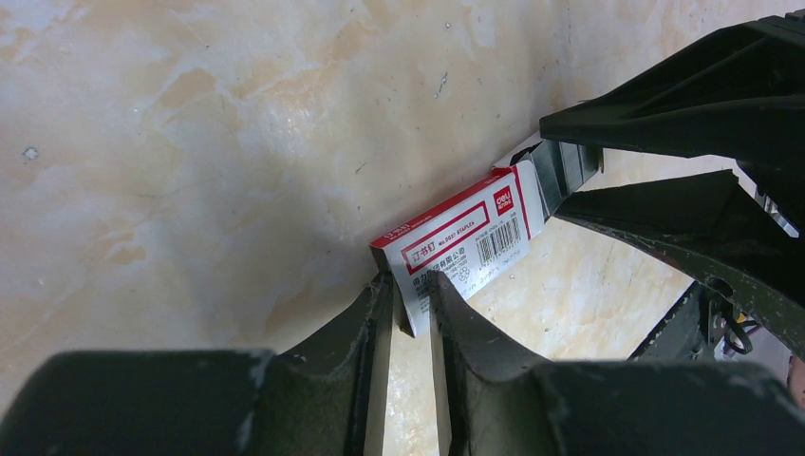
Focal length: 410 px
How far is the box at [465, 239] displaced sideways from the gripper fingers?
It comes to 22 millimetres to the right.

how far do I still have to push forward to be even with the box
Close to 17 millimetres.

